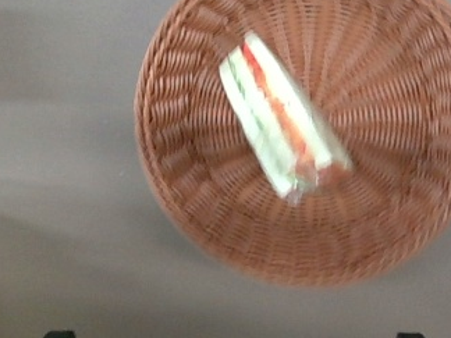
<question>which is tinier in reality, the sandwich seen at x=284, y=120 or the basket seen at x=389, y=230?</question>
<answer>sandwich</answer>
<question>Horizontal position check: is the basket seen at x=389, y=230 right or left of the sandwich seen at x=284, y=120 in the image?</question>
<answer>right</answer>
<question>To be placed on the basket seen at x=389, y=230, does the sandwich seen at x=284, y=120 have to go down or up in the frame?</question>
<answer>down</answer>
